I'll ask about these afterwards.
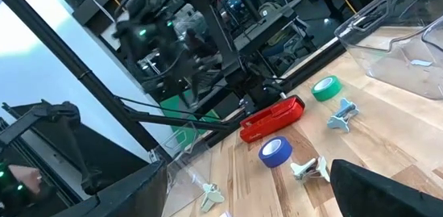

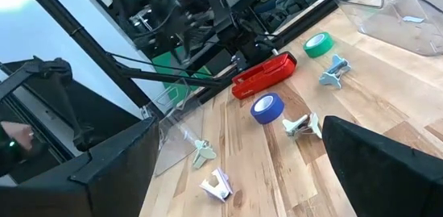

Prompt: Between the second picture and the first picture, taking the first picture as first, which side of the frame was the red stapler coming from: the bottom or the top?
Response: the bottom

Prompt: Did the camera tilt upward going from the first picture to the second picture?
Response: no

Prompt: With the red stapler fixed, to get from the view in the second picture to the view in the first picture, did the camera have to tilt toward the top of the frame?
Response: yes

